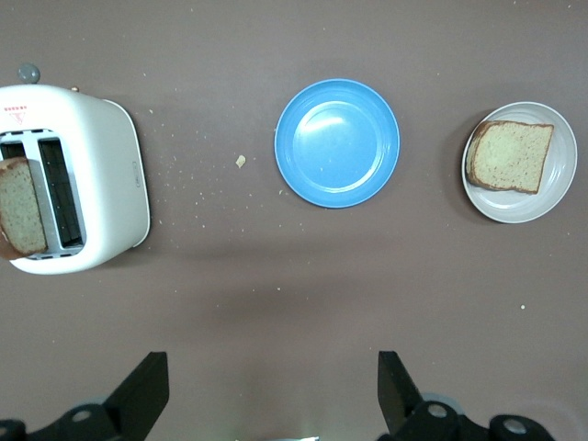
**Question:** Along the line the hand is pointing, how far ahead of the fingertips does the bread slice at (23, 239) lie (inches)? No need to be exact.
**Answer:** 9 in.

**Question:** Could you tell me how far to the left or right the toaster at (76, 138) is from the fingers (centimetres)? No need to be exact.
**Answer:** Looks like 24 cm left.

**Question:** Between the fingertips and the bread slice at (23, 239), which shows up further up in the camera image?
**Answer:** The bread slice at (23, 239) is further up in the camera image.

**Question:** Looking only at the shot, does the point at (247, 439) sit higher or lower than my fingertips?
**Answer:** In the shot, the point at (247, 439) appears lower than the fingertips.

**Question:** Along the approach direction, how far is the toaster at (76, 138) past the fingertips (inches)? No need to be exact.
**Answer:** 10 in forward.

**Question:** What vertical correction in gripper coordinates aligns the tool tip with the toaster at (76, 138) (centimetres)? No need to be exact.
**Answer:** The up/down offset of the toaster at (76, 138) from the tool axis, in the gripper's frame, is 14 cm up.

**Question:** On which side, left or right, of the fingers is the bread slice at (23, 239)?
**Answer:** Left, judging by the image.

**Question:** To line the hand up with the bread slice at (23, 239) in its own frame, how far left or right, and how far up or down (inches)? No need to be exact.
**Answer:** The gripper should go 11 in left and 1 in up.

